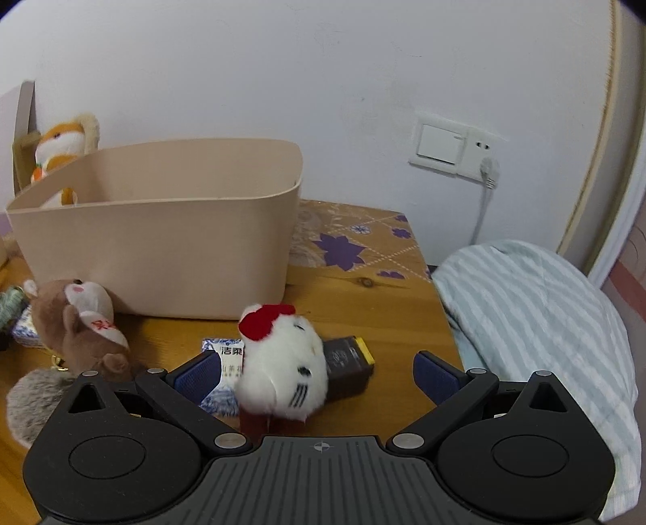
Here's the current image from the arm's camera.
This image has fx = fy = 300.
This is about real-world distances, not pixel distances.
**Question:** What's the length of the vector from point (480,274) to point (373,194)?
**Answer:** around 22.3 cm

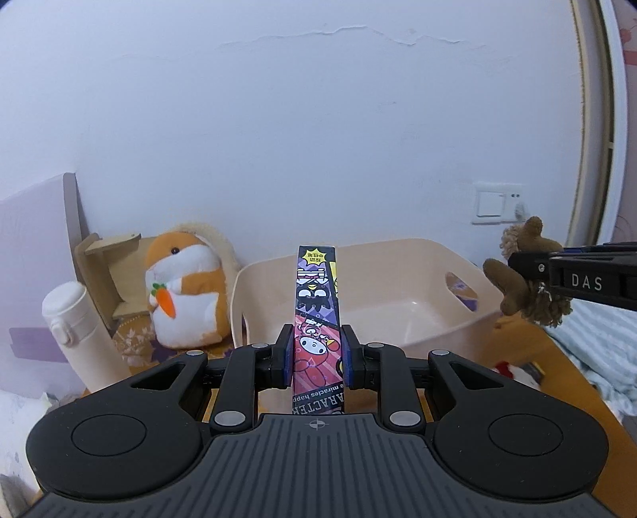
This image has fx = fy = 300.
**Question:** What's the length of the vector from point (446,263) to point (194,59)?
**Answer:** around 51.6 cm

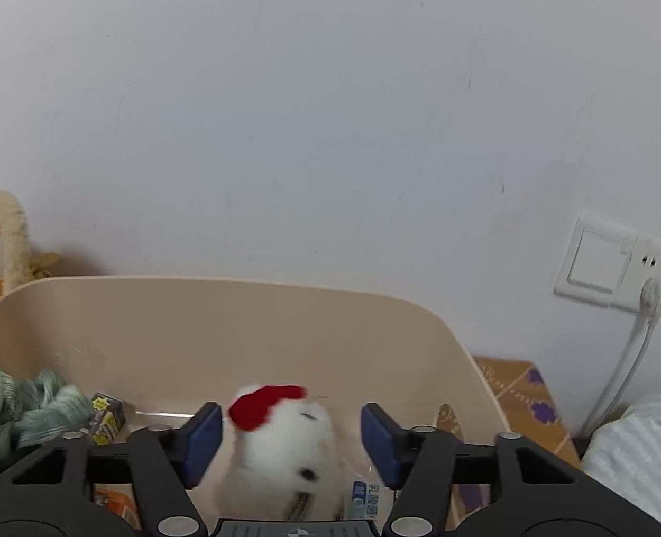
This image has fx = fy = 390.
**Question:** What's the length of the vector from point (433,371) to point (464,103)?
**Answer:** around 22.0 cm

